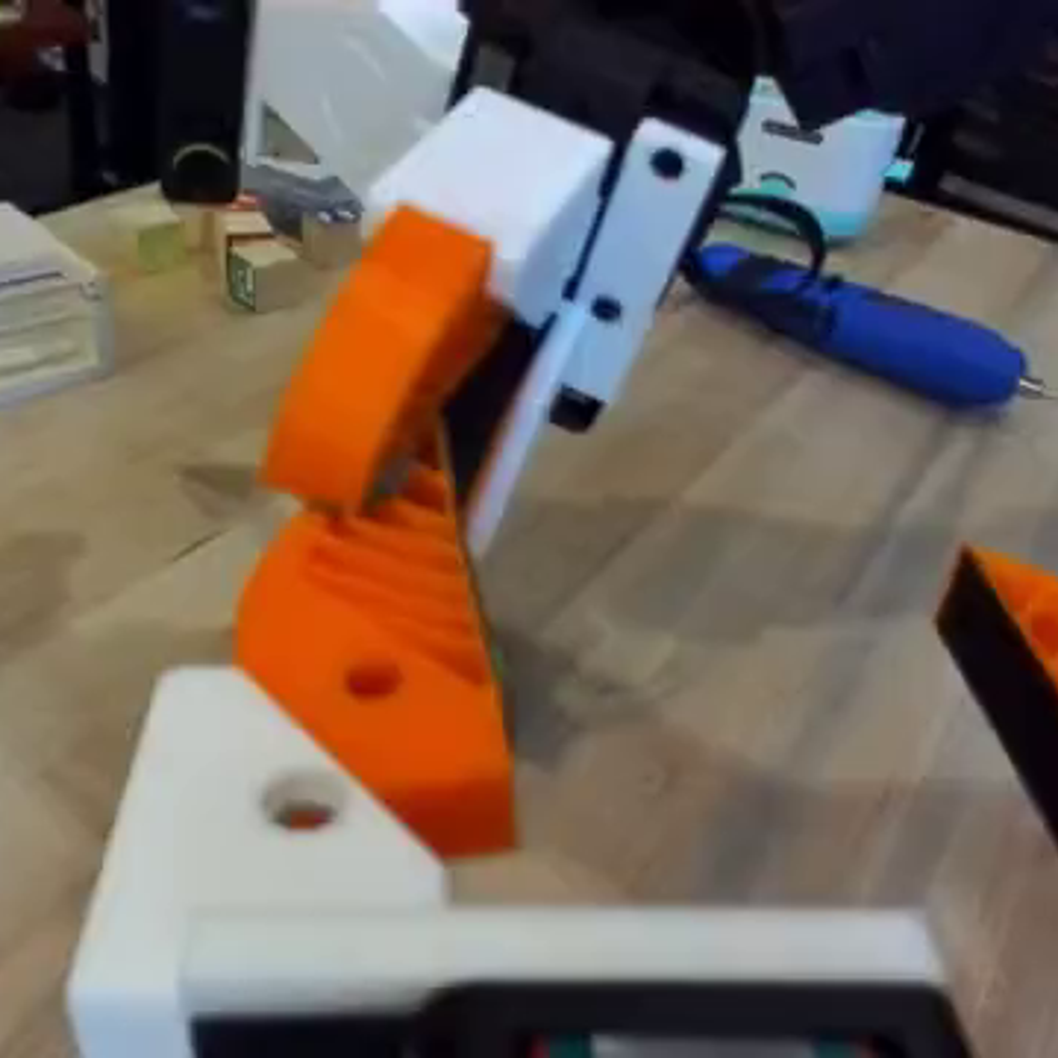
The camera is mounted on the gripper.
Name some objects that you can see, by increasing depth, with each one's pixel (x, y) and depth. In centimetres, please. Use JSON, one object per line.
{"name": "small wooden block", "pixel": [263, 274], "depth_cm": 59.7}
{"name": "blue electric screwdriver", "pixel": [933, 354], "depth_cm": 59.8}
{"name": "small wooden block", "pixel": [157, 230], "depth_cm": 62.4}
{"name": "small wooden block", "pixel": [333, 239], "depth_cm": 65.7}
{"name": "small wooden block", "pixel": [198, 224], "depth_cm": 68.9}

